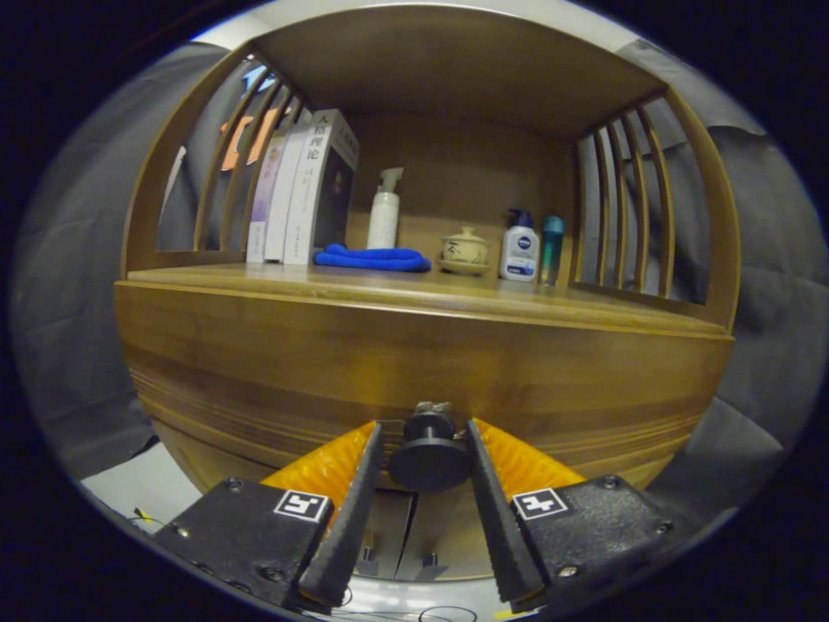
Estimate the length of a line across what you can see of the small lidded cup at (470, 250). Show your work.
Physical size ≈ 7.1 cm
Edge pixels: (442, 247), (490, 253)
Size in the image = √((490 - 442)² + (253 - 247)²) = 48 px
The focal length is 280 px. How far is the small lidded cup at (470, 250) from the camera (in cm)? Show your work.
Depth = focal length · physical size / size in the image = 280 · 7.1 / 48 = 41.4 cm
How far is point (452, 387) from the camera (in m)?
0.13
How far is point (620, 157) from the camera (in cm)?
26.3
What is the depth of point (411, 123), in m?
0.40
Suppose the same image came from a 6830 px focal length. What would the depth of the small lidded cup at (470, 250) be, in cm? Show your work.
Depth = focal length · physical size / size in the image = 6830 · 7.1 / 48 = 1010.3 cm
